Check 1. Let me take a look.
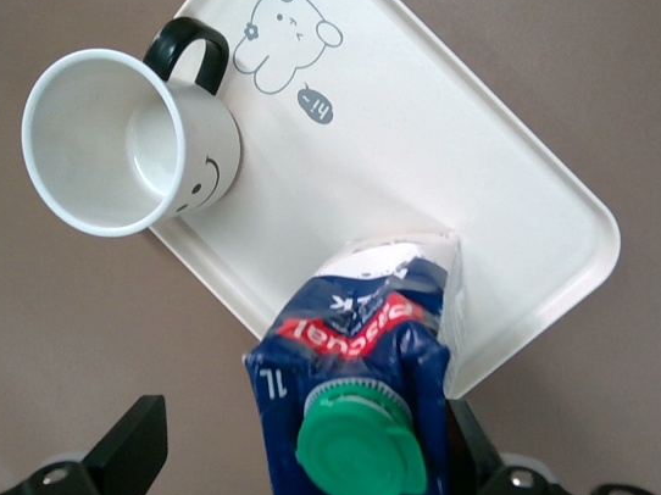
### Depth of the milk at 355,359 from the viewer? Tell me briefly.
About 13.8 centimeters from the camera.

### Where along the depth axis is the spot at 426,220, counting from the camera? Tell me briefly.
Estimated at 30.3 centimeters.

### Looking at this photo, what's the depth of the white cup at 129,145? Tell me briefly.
It's 32.4 centimeters away.

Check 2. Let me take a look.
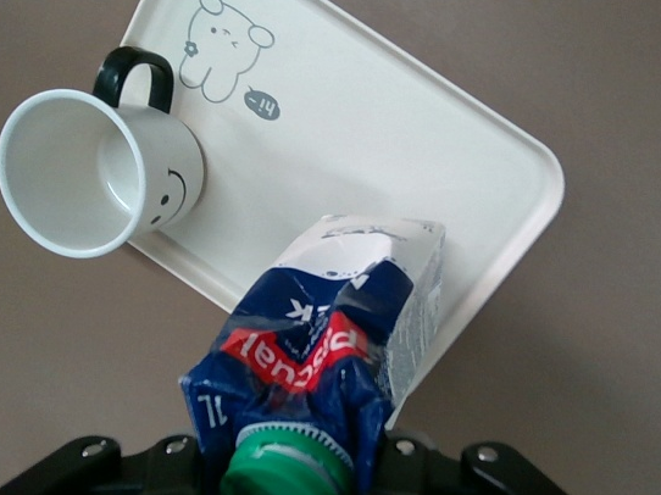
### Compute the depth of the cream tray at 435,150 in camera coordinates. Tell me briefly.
31.1 centimeters, roughly.

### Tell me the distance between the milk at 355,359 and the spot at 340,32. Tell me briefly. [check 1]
It's about 22.6 centimeters.

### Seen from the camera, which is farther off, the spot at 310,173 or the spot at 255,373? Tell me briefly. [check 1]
The spot at 310,173 is more distant.

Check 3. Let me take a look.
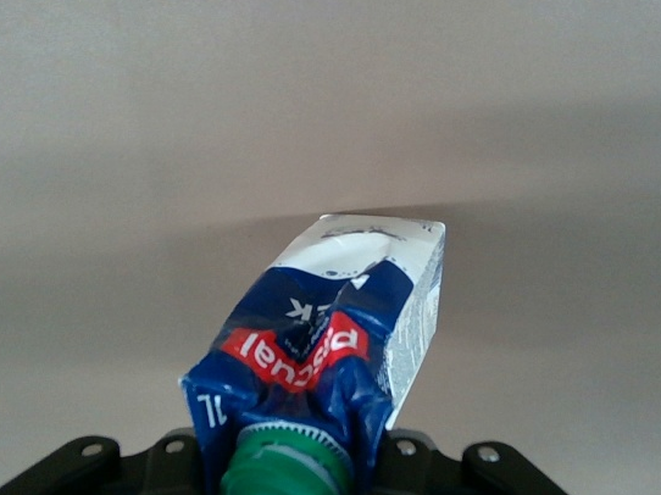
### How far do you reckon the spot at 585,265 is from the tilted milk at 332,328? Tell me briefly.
They're about 24.8 centimeters apart.

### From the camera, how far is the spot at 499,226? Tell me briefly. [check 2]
The depth is 31.4 centimeters.

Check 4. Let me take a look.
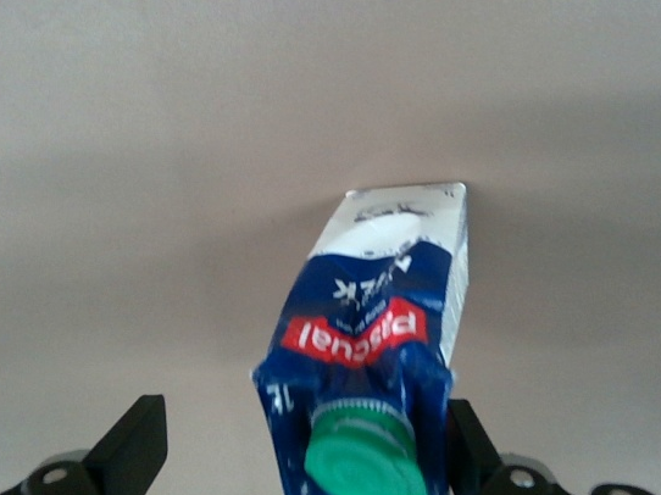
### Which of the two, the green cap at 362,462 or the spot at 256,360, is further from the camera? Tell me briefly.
My answer is the spot at 256,360.

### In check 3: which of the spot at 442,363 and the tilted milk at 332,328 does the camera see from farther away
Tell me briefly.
The spot at 442,363.

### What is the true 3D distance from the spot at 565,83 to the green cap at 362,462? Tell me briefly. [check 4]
Looks like 23.9 centimeters.

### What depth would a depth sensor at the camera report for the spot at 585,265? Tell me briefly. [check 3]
Maybe 30.5 centimeters.

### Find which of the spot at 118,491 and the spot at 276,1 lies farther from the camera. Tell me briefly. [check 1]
I'd go with the spot at 276,1.

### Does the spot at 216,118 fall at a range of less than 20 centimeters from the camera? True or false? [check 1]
False.

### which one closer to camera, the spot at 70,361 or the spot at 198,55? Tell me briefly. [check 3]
Looks like the spot at 198,55.

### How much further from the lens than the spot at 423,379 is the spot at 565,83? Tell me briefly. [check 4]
13.0 centimeters farther.

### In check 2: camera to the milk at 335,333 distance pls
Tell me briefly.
That's 12.2 centimeters.

